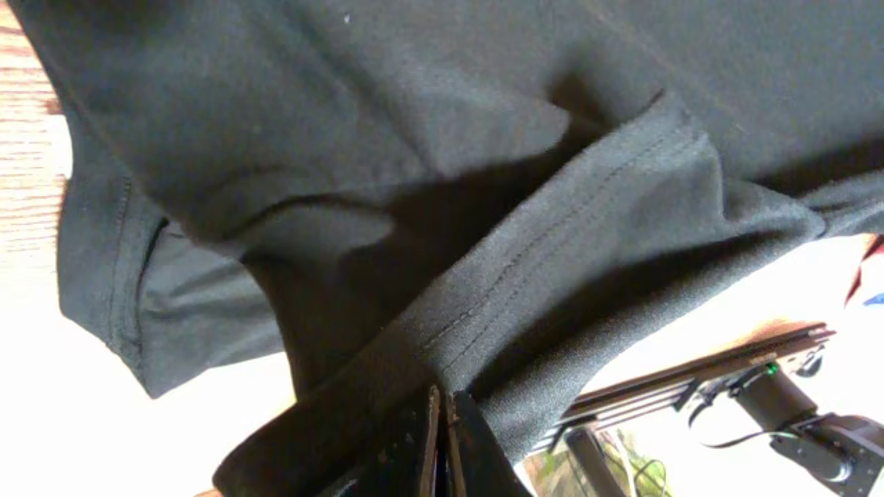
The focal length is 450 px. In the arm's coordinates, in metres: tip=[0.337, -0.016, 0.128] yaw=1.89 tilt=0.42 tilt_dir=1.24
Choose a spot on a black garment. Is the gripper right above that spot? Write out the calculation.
Black garment: pixel (361, 142)
Where the gripper would land: (339, 143)
Offset right in the picture ≈ 0.009 m
Offset up in the picture ≈ -0.001 m
Picture right, in the arm's axes = (cos(yaw), sin(yaw)) = (cos(1.89), sin(1.89)) = (-0.314, 0.949)
Picture up, in the arm's axes = (-sin(yaw), cos(yaw)) = (-0.949, -0.314)
Move = offset right * picture right + offset up * picture up = 0.009 * (-0.314, 0.949) + (-0.001) * (-0.949, -0.314) = (-0.002, 0.009) m
New position = tip + move = (0.337, -0.016) + (-0.002, 0.009) = (0.335, -0.007) m
Length of the move = sqrt((-0.002)^2 + 0.009^2) = 0.009 m
Lined up (within 0.02 m)? 0.009 < 0.02, so yes
